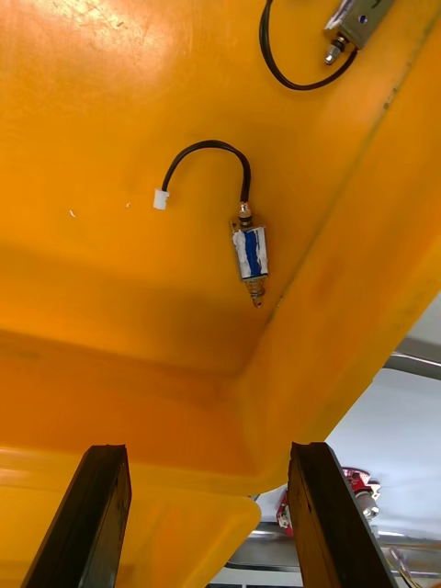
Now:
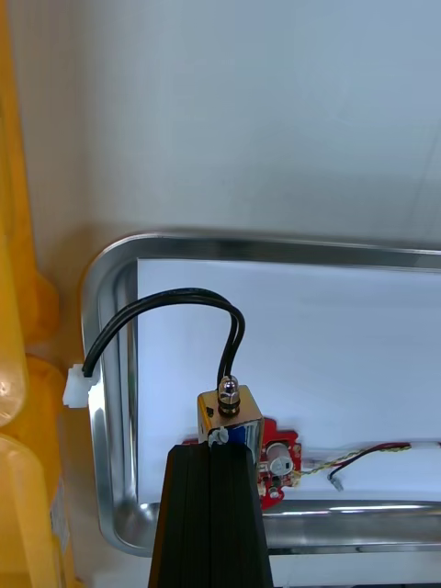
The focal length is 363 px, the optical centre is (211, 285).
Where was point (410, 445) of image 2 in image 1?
out of view
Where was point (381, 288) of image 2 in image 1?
out of view
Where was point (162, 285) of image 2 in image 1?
hidden
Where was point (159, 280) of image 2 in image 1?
hidden
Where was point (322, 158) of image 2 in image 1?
out of view
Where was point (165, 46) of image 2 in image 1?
out of view
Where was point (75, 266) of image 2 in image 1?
hidden
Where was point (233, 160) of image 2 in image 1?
out of view
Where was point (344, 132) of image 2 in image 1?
out of view
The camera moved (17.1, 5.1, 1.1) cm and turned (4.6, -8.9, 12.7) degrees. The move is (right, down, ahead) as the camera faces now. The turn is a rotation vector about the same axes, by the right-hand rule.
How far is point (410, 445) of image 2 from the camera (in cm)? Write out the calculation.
Match in image 1: out of view, so can't triangulate
Depth ≈ 28.3 cm
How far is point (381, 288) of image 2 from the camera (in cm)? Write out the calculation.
Match in image 1: out of view, so can't triangulate
Depth ≈ 22.3 cm
